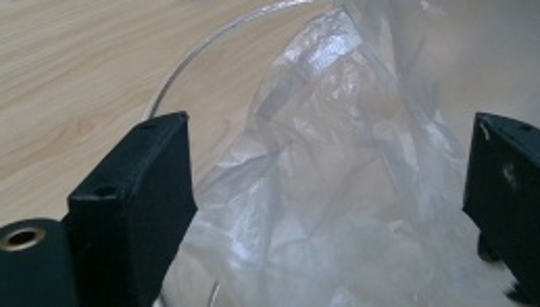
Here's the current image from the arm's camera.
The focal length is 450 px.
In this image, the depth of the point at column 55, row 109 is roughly 32.9cm.
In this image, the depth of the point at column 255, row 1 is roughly 42.7cm.
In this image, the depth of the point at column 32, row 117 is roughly 32.4cm.
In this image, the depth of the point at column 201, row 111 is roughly 34.0cm.
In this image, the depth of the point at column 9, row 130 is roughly 31.6cm.
